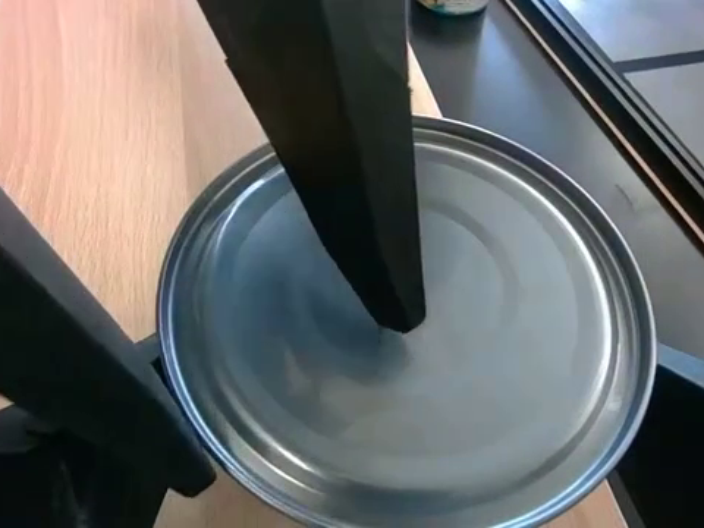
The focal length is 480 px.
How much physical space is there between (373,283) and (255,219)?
0.106 feet

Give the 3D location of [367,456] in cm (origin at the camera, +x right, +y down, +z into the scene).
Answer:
(0.2, 3.0, 7.4)

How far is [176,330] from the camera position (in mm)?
84

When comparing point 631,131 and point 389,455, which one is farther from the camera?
point 631,131

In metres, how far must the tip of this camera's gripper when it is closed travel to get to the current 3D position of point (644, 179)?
0.33

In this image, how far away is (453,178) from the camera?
0.10 meters

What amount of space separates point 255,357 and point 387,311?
24mm

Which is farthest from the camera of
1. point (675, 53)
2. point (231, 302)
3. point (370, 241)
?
point (675, 53)

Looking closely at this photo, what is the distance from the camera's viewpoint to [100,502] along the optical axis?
0.222ft

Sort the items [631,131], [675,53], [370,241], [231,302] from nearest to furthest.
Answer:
[370,241] < [231,302] < [631,131] < [675,53]

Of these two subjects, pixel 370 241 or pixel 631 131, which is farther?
pixel 631 131

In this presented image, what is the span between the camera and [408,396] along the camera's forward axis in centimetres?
7.8

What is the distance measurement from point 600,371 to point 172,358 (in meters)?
0.07

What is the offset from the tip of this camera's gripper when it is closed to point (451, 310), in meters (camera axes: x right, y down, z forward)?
(0.006, -0.011, -0.024)

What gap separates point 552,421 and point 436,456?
2.0 cm

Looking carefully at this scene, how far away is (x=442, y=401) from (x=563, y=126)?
1.169 feet

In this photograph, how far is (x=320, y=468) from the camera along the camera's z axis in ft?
0.24

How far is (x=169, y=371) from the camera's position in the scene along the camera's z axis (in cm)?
8.0

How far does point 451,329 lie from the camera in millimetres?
83

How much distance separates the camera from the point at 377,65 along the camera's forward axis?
0.161 ft

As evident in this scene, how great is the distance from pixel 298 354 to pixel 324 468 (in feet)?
0.06

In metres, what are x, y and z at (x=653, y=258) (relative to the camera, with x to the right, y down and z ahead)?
(0.204, -0.003, 0.318)

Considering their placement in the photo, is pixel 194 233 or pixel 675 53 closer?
pixel 194 233

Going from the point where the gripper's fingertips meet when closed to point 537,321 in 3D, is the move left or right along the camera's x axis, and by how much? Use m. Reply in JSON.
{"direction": "right", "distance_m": 0.021}

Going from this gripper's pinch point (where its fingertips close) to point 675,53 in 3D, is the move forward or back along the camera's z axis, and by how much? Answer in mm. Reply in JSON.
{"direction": "forward", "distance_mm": 1620}

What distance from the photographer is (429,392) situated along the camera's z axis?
0.08 meters

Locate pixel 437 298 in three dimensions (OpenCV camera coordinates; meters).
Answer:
(0.016, 0.006, 0.086)
